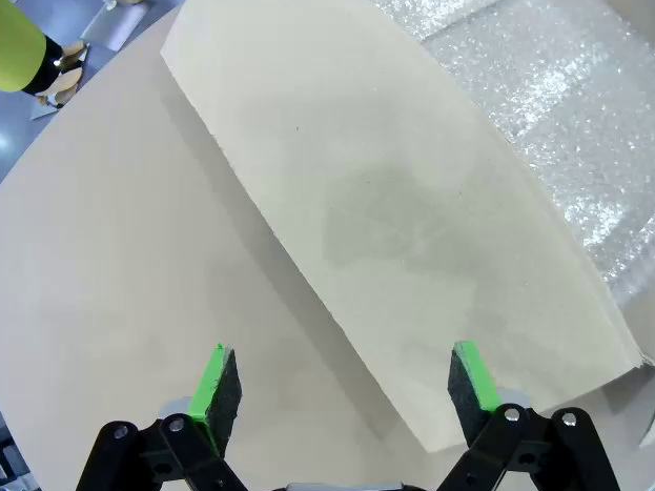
### Do you think the spot at pixel <111, 262> or the spot at pixel <477, 324> is closer to the camera? Reply in plain English.
It looks like the spot at pixel <477, 324> is nearer.

### Compare the spot at pixel <454, 229> with the spot at pixel <223, 145>: which one is closer to the camera? Reply in plain English.
The spot at pixel <454, 229>, it seems.

### When you look at this picture and think about how far things are from the camera, which would you say is nearer, the spot at pixel <437, 94> or the spot at pixel <464, 389>? Reply in plain English.
the spot at pixel <464, 389>

### I want to know how far the spot at pixel <20, 425> is from the camera. A rough figure will do. Reply in plain English.
I'd estimate 27 centimeters.

